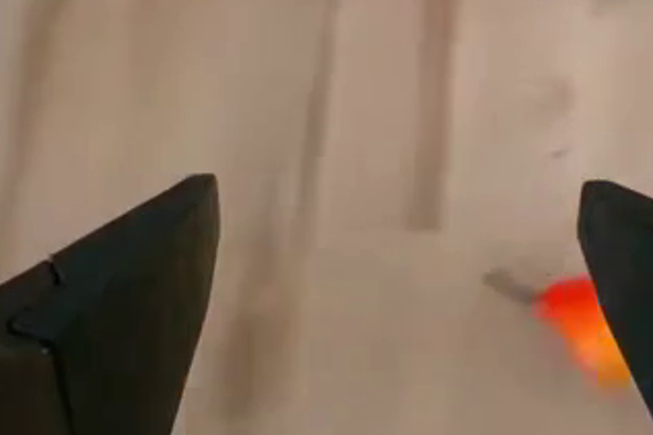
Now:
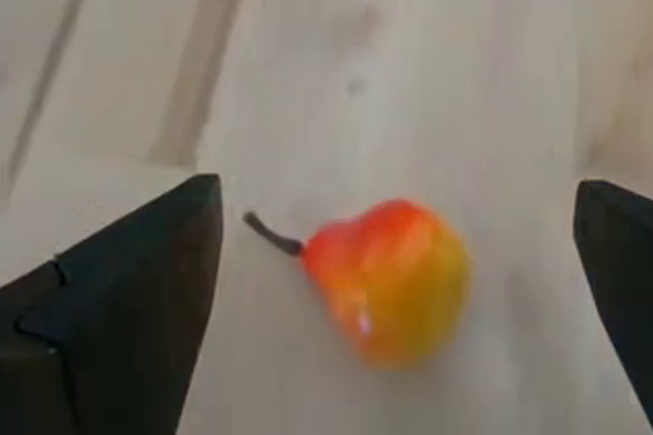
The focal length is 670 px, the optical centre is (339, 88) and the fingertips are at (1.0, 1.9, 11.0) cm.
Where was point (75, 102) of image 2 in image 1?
[338, 182]
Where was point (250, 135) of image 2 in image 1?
[480, 200]
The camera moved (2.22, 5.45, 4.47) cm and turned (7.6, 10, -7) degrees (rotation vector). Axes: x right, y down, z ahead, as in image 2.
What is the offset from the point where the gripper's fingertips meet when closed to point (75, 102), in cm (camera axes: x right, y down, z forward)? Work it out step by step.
Same point in image 1: (338, 182)
Lens distortion: small
Without the rotation = (338, 182) rotated by (-7.6, -10, 7) degrees = (201, 269)
Disparity in y = 269 - 102 = 167 px
Pixels from centre = 269 - 88 = 181 px
Depth = (focal length · move down - pixels from centre · move ahead) / disparity = (670 · 5.45 - 181 · 4.47) / 167 = (3651.5 - 809.07) / 167 = 2842.43 / 167 = 17.0 cm
Right of the camera = (x - centre x) · depth / focal length = (75 - 339) · 17.0 / 670 = -6.7 cm
Down from the camera = (y - centre y) · depth / focal length = (102 - 88) · 17.0 / 670 = 0.4 cm
From the fingertips = (right, down, depth) - fingertips = (-6.7, 0.4, 17.0) - (1.0, 1.9, 11.0) = (-7.7, -1.5, 6.0) cm
If I closed now, would that point be between the fingertips? no
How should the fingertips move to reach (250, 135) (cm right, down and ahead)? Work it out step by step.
Same point in image 1: (480, 200)
Lens distortion: small
Without the rotation = (480, 200) rotated by (-7.6, -10, 7) degrees = (344, 300)
Disparity in y = 300 - 135 = 165 px
Pixels from centre = 300 - 88 = 212 px
Depth = (focal length · move down - pixels from centre · move ahead) / disparity = (670 · 5.45 - 212 · 4.47) / 165 = (3651.5 - 947.64) / 165 = 2703.86 / 165 = 16.4 cm
Right of the camera = (x - centre x) · depth / focal length = (250 - 339) · 16.4 / 670 = -2.2 cm
Down from the camera = (y - centre y) · depth / focal length = (135 - 88) · 16.4 / 670 = 1.2 cm
From the fingertips = (right, down, depth) - fingertips = (-2.2, 1.2, 16.4) - (1.0, 1.9, 11.0) = (-3.2, -0.7, 5.4) cm
If I closed now, would that point be between the fingertips? no
